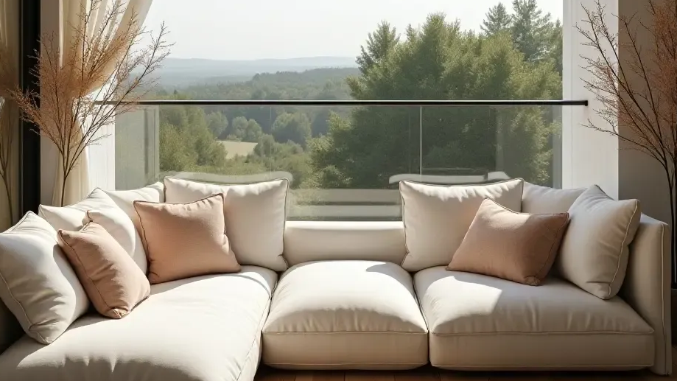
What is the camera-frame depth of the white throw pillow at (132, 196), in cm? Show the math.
Edges: (106, 194), (162, 184)
Actual span across the view ~ 27.3 cm
Apparent span = sqrt((162 - 106)**2 + (194 - 184)**2) = 57 px
Focal length ~ 800 px
Depth = focal length * actual span / apparent span = 800 * 27.3 / 57 = 383.2 cm
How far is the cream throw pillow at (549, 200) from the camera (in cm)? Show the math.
Edges: (524, 182), (586, 188)
Actual span across the view ~ 30.4 cm
Apparent span = sqrt((586 - 524)**2 + (188 - 182)**2) = 62 px
Depth = focal length * actual span / apparent span = 800 * 30.4 / 62 = 392.3 cm
